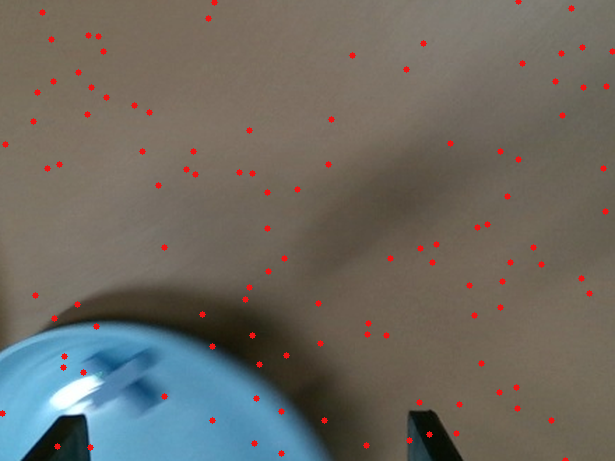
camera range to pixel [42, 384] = 25.1 centimetres
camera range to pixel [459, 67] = 20.7 centimetres
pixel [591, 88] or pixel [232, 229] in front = Pixel [591, 88]
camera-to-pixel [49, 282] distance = 25.3 centimetres
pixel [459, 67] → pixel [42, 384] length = 23.2 centimetres
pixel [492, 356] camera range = 22.9 centimetres
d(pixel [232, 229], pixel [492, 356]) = 12.2 centimetres
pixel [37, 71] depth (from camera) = 23.3 centimetres
